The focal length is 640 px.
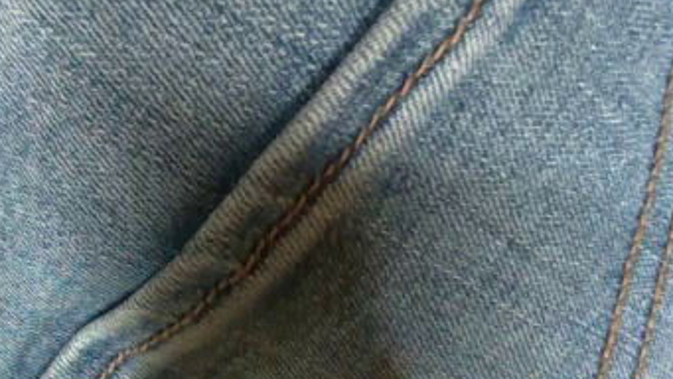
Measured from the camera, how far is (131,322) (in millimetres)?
89

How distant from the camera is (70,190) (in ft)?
0.274

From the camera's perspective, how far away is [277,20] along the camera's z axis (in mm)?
82

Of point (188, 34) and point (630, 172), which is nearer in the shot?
point (188, 34)

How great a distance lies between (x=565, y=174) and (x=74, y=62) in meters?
0.071

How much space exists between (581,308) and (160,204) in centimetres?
6.8

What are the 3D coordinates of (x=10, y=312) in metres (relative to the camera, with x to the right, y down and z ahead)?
(-0.046, 0.017, 0.086)

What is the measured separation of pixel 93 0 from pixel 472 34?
48 millimetres

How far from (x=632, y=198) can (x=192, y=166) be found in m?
0.067

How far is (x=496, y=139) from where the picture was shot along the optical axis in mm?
93

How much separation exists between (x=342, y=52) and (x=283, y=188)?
20mm

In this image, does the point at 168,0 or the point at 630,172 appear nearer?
the point at 168,0

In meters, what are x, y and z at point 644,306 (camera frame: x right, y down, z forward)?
(0.050, 0.019, 0.109)

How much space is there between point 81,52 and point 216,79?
0.67 inches

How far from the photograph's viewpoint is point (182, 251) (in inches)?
3.49

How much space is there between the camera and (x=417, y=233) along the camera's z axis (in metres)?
0.095

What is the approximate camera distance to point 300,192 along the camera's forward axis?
3.48 inches

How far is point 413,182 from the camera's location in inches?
3.61

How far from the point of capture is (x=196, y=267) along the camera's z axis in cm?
8.9

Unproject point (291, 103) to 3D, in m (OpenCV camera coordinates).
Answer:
(-0.006, -0.011, 0.086)
